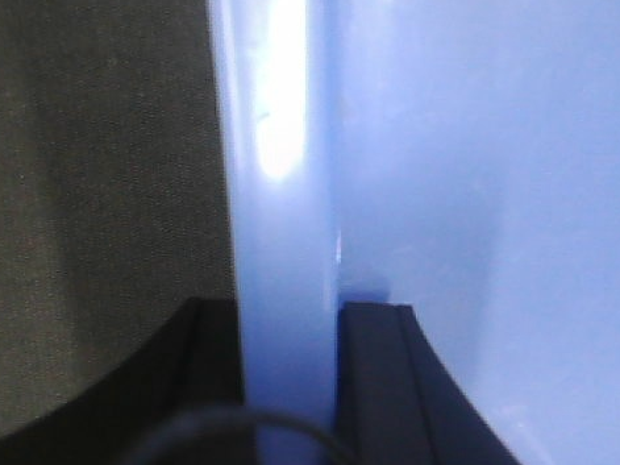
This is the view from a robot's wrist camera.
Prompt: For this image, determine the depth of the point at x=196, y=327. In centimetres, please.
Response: 9.9

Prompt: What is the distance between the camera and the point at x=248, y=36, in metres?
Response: 0.080

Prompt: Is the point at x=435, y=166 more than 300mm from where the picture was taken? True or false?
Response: False.

